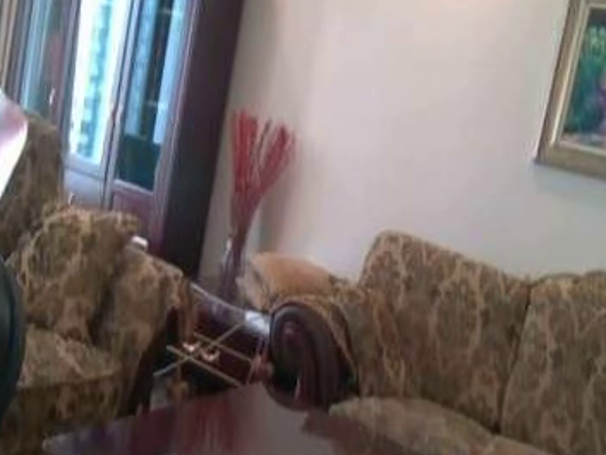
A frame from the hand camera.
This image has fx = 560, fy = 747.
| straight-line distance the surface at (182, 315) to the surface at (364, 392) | 2.4 feet |
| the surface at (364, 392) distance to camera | 7.0 feet |
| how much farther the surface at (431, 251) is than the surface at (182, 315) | 2.3 feet |
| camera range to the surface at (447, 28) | 9.5 feet |
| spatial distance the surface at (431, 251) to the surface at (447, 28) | 3.0 feet |
